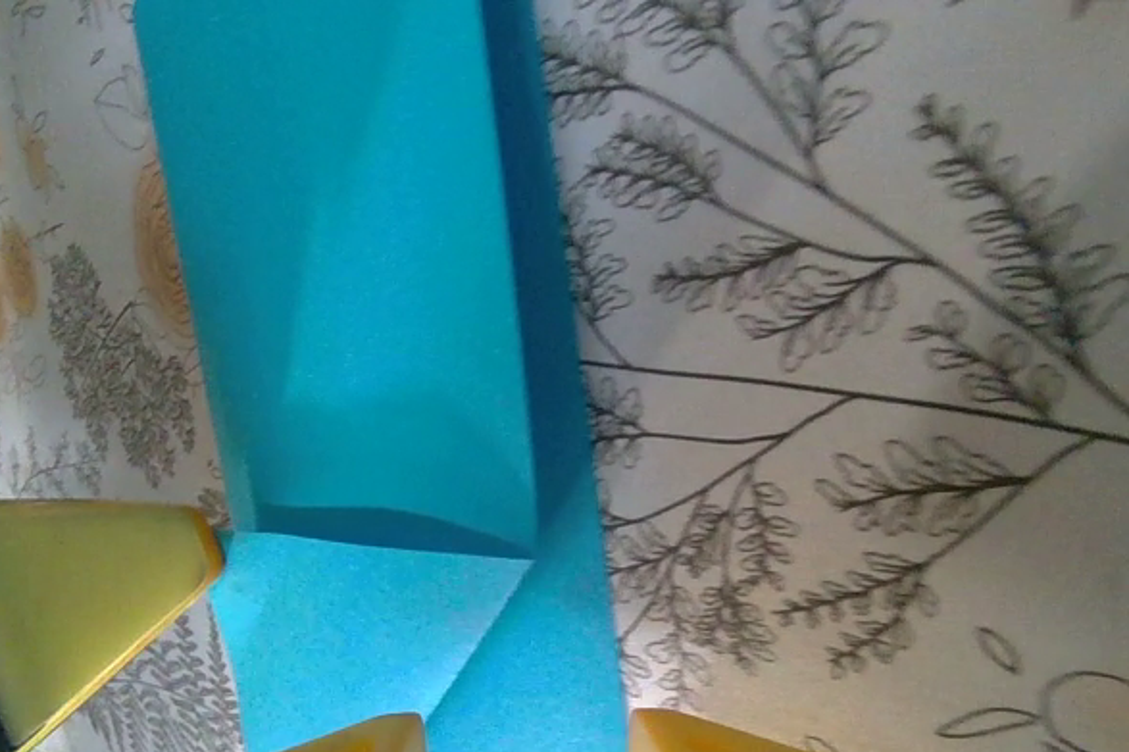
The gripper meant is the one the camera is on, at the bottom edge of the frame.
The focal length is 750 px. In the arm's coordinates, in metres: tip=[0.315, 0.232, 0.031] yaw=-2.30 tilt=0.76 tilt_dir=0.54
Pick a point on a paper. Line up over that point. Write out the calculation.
Paper: pixel (379, 327)
Spot straight below the gripper: (614, 688)
Offset right in the picture: about -0.043 m
Offset up in the picture: about 0.050 m
Picture right, in the arm's axes = (cos(yaw), sin(yaw)) = (cos(-2.30), sin(-2.30)) = (-0.666, -0.746)
Picture up, in the arm's axes = (-sin(yaw), cos(yaw)) = (0.746, -0.666)
Move = offset right * picture right + offset up * picture up = -0.043 * (-0.666, -0.746) + 0.050 * (0.746, -0.666) = (0.066, -0.001) m
Goal = tip + move = (0.315, 0.232) + (0.066, -0.001) = (0.381, 0.231) m
Length of the move = sqrt(0.066^2 + (-0.001)^2) = 0.066 m
Lined up to begin with (within 0.02 m)? 0.066 >= 0.02, so no
